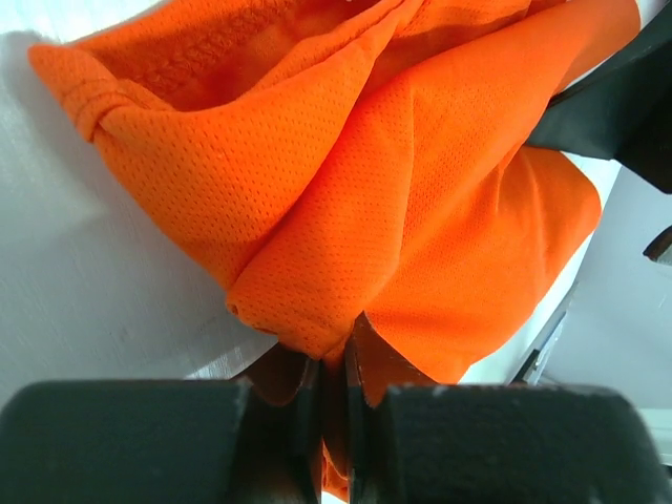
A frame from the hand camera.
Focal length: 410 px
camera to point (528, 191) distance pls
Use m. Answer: 0.188
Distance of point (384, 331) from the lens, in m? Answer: 0.151
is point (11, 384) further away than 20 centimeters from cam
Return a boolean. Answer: False
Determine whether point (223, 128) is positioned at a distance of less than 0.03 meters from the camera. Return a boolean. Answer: False
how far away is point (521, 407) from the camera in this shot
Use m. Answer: 0.032
